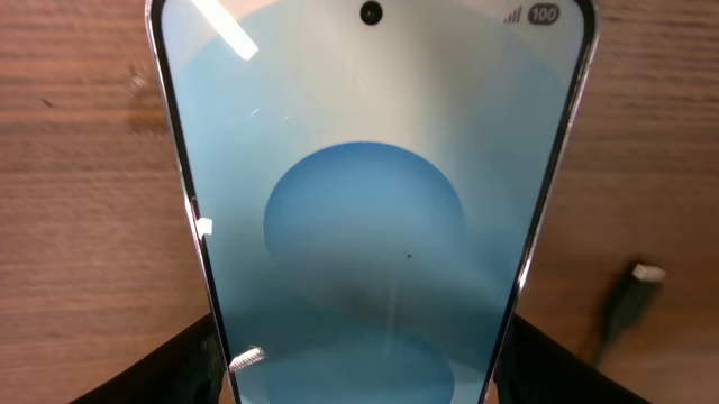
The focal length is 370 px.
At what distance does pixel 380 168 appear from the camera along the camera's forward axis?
2.61 inches

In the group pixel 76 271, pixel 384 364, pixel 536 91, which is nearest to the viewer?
pixel 536 91

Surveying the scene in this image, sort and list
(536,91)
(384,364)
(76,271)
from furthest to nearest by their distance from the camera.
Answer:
1. (76,271)
2. (384,364)
3. (536,91)

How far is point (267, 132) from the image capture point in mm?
63

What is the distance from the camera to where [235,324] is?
8.0 centimetres

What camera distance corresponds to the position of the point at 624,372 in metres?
0.181

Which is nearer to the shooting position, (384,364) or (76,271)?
(384,364)

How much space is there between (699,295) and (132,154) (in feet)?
0.736

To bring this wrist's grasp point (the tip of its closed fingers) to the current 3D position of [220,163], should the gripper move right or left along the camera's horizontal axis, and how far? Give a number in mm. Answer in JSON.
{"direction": "left", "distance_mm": 24}

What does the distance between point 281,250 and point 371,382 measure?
0.135 ft

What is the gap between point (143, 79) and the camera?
0.293 feet

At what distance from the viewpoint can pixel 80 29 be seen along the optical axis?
0.083 m

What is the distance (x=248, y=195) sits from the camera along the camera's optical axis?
6.8 cm

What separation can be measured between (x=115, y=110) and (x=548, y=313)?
0.168m

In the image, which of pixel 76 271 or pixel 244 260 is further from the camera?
pixel 76 271

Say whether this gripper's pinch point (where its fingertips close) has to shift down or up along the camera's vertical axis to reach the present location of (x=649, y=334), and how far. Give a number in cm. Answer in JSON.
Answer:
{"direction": "down", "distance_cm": 2.8}

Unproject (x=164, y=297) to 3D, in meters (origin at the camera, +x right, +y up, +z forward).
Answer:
(-0.067, -0.033, 0.124)

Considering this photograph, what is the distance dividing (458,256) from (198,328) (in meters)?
0.059

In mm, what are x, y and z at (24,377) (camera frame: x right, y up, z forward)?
(-126, -66, 135)

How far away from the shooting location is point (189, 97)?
0.061 m

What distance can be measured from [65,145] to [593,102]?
14.8 centimetres

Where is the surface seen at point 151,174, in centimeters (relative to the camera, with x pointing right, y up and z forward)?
(-5.9, 0.8, 10.2)

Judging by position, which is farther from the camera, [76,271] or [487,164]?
[76,271]

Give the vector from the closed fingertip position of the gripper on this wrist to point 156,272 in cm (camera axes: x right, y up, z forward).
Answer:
(-6.6, 1.1, 2.3)

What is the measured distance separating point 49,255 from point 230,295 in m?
0.076

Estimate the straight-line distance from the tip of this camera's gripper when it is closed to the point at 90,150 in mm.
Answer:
86

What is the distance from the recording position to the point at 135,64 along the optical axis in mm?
88
